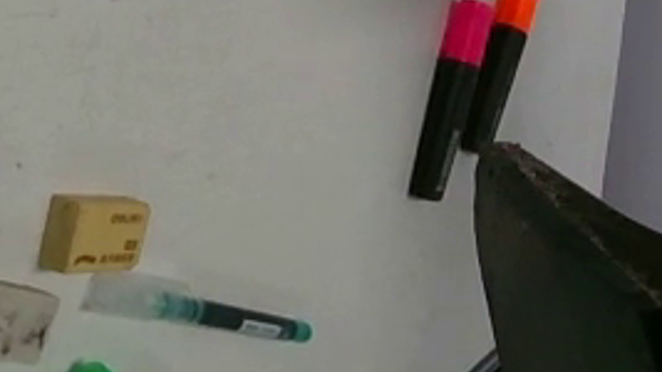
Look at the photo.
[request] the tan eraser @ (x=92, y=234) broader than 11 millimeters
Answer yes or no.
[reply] Yes.
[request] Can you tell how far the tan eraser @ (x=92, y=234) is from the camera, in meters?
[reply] 0.295 meters.
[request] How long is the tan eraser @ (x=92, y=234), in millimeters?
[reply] 33 millimeters.
